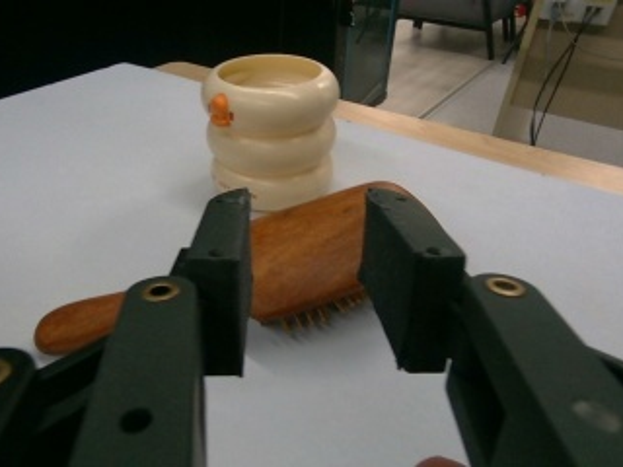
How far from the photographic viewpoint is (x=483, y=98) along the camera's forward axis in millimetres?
2560

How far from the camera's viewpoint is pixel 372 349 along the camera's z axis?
24.2 cm

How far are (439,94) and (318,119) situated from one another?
2.526 metres

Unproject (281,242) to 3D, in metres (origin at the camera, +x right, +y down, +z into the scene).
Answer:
(-0.018, 0.005, 0.248)

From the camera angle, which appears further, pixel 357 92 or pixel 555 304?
pixel 357 92

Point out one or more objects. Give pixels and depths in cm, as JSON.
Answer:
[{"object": "brush", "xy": [304, 250], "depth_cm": 24.2}, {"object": "cup", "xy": [271, 125], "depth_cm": 29.8}]

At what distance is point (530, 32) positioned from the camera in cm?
137.0

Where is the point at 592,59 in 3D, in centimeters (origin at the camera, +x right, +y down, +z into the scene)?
(82.6, -51.4, 131.3)

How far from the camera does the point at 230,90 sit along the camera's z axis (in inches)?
11.39

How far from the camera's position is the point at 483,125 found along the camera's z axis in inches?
88.46

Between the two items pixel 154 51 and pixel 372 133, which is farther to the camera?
pixel 154 51

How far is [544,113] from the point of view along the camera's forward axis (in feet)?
4.724

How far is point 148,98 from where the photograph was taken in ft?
1.741

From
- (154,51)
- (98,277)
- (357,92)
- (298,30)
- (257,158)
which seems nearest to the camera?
(98,277)

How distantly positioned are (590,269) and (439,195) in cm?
12.1

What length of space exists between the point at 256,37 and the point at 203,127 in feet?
3.109

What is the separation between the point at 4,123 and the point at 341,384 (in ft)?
1.601

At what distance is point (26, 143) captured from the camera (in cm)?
42.5
